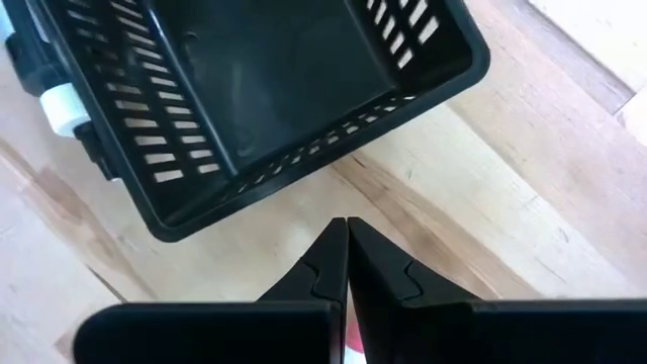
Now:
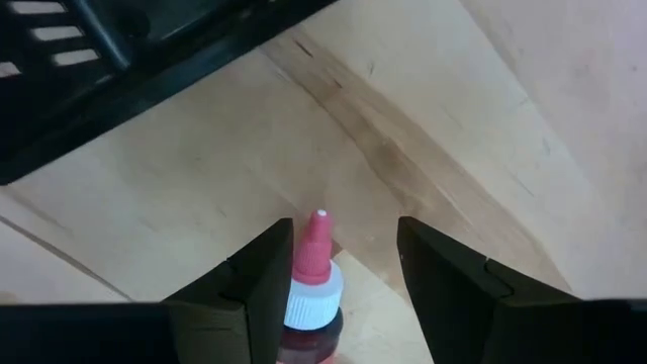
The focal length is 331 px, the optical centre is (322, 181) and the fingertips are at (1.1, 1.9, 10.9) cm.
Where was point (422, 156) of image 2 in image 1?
[456, 243]
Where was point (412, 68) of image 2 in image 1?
[441, 174]
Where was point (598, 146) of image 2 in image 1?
[612, 234]
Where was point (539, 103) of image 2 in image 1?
[548, 199]
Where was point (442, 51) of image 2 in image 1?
[462, 161]
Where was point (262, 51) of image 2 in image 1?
[330, 165]
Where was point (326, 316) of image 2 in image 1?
out of view
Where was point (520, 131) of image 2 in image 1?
[537, 222]
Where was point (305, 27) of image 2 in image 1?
[362, 148]
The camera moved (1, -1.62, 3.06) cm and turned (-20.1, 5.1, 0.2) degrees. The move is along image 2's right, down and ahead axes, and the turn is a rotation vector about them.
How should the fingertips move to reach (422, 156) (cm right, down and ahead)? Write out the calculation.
Same point in image 1: (456, 243)
Lens distortion: small
Without the rotation = (456, 243) rotated by (20.1, -5.1, -0.2) degrees = (422, 125)
Shift in y = 125 - 156 = -31 px
Pixels from centre = 125 - 181 = -56 px
Depth = (focal length × move down - pixels from centre × move ahead) / shift = (331 × (-1.62) - (-56) × 3.06) / (-31) = (-536.22 - (-171.36)) / (-31) = -364.86 / (-31) = 11.8 cm
Right of the camera = (x - centre x) × depth / focal length = (422 - 322) × 11.8 / 331 = 3.6 cm
Down from the camera = (y - centre y) × depth / focal length = (156 - 181) × 11.8 / 331 = -0.9 cm
From the fingertips = (right, down, depth) - fingertips = (3.6, -0.9, 11.8) - (1.1, 1.9, 10.9) = (2.5, -2.8, 0.9) cm
If I closed now, would that point be between the fingertips? no
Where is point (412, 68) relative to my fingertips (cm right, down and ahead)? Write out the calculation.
Same point in image 1: (441, 174)
Lens distortion: small, but the parallax is too slight for a reliable depth
Estimated depth ≈ 11.1 cm
Right of the camera = (x - centre x) × depth / focal length = (412 - 322) × 11.1 / 331 = 3.0 cm
Down from the camera = (y - centre y) × depth / focal length = (68 - 181) × 11.1 / 331 = -3.8 cm
From the fingertips = (right, down, depth) - fingertips = (3.0, -3.8, 11.1) - (1.1, 1.9, 10.9) = (1.9, -5.7, 0.2) cm
If I closed now, would that point be between the fingertips? no
